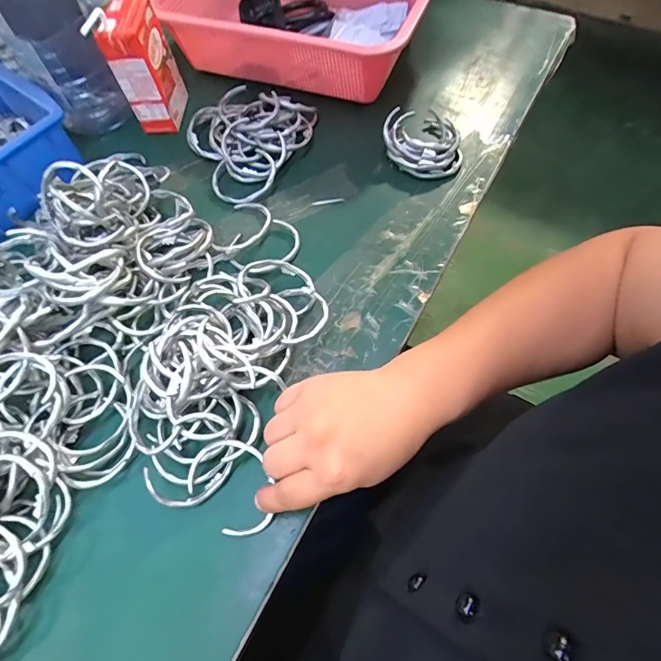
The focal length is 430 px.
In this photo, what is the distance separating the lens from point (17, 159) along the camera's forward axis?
1.341 ft

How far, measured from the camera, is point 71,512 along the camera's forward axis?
30.9cm

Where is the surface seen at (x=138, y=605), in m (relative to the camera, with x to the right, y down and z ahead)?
(-0.128, 0.184, 0.290)

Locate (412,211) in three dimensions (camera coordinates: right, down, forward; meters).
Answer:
(0.078, -0.114, 0.418)

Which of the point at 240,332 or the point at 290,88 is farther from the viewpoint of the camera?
the point at 290,88

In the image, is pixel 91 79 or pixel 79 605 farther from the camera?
pixel 91 79

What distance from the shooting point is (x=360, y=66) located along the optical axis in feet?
1.41

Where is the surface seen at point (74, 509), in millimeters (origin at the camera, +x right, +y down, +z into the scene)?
(-184, 128, 312)

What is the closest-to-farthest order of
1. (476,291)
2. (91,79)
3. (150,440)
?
1. (150,440)
2. (91,79)
3. (476,291)

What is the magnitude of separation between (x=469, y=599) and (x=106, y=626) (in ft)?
0.79

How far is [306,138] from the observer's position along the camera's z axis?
0.45 meters

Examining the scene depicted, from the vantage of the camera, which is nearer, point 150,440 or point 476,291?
point 150,440

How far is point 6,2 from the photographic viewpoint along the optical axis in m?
0.41

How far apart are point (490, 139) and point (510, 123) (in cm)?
3.2

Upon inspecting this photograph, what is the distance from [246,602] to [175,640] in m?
0.05

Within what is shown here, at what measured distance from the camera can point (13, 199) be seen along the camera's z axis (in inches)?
16.63

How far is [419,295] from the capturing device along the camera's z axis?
0.38 meters

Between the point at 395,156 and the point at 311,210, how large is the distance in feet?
0.33

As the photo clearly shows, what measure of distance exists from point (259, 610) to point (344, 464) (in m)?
0.12

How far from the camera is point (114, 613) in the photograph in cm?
28.8

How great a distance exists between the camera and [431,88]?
0.49 meters

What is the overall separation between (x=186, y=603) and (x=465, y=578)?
0.631ft

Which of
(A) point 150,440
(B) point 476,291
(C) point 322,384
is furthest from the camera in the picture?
(B) point 476,291
